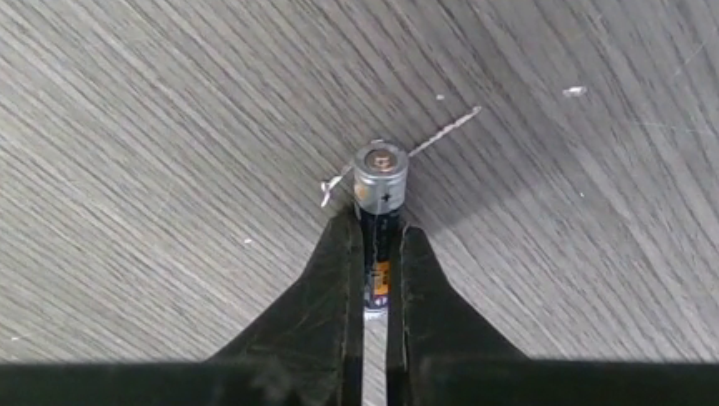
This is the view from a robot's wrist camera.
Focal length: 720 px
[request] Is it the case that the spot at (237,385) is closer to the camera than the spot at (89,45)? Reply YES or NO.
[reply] YES
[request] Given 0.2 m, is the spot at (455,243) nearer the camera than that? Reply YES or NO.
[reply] YES
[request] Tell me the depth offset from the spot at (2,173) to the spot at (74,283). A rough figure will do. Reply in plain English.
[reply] Subtracting the depth of the spot at (2,173) from that of the spot at (74,283) gives 0.02 m.
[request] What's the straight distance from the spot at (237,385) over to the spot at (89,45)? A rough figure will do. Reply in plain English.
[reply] distance from the spot at (237,385) to the spot at (89,45) is roughly 0.10 m
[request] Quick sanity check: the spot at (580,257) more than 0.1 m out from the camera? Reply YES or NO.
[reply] YES
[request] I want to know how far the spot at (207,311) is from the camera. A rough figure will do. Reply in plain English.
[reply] In this image, the depth of the spot at (207,311) is roughly 0.17 m.
